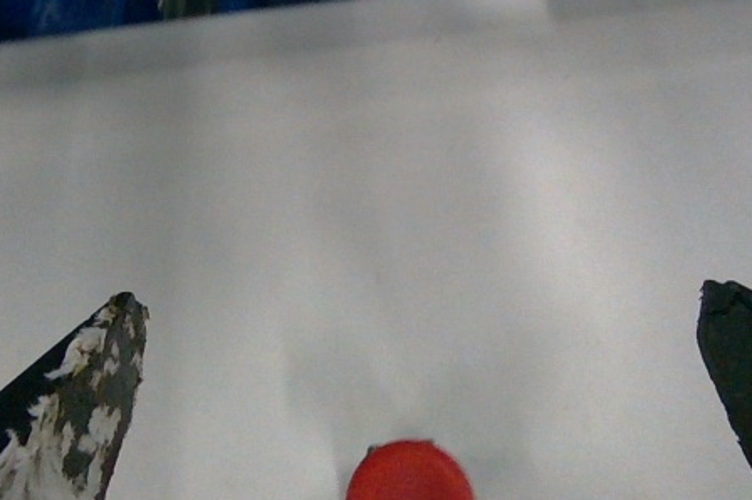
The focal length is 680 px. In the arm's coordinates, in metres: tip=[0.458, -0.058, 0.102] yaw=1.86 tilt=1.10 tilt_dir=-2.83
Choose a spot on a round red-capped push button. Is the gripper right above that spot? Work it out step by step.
Round red-capped push button: at (408, 499)
Going straight down, the gripper lands at: (426, 445)
Gap right in the image ≈ -0.005 m
Gap up in the image ≈ -0.014 m
Image right, in the arm's axes = (cos(yaw), sin(yaw)) = (cos(1.86), sin(1.86)) = (-0.285, 0.958)
Image up, in the arm's axes = (-sin(yaw), cos(yaw)) = (-0.958, -0.285)
Move = gap right × image right + gap up × image up = -0.005 × (-0.285, 0.958) + (-0.014) × (-0.958, -0.285) = (0.015, -0.001) m
New position = tip + move = (0.458, -0.058) + (0.015, -0.001) = (0.473, -0.059) m
Length of the move = √(0.015² + (-0.001)²) = 0.015 m
Lined up (within 0.02 m)? 0.015 < 0.02, so yes
